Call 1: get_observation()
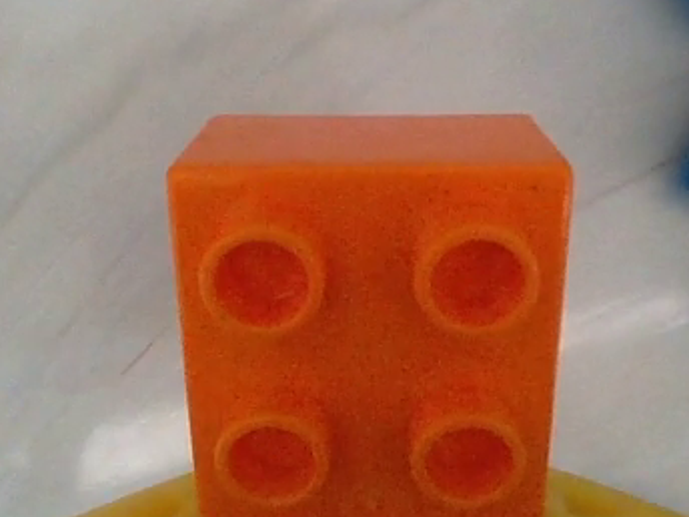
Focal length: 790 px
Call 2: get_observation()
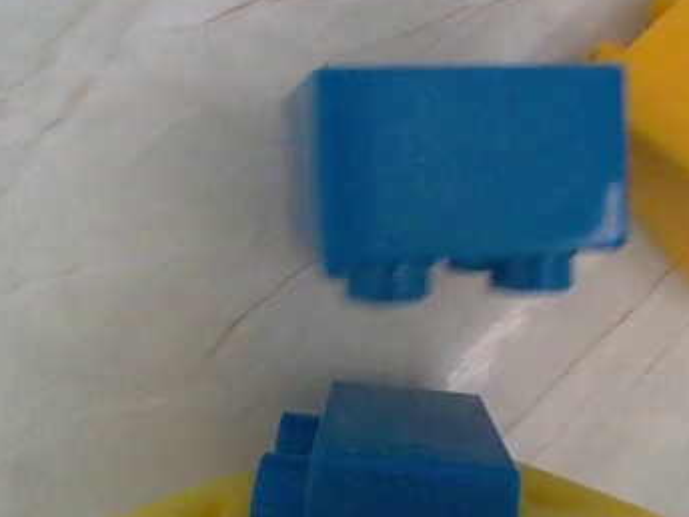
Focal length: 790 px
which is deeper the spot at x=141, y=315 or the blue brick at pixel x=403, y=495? spot at x=141, y=315
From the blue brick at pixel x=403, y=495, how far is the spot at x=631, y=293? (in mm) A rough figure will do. 59
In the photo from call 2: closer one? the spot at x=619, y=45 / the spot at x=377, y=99 spot at x=377, y=99
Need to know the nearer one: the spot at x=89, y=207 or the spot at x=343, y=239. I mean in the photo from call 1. spot at x=343, y=239
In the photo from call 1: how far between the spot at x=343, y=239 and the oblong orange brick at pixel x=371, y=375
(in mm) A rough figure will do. 12
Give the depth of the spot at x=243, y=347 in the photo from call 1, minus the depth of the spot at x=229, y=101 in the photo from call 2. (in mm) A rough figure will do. -36
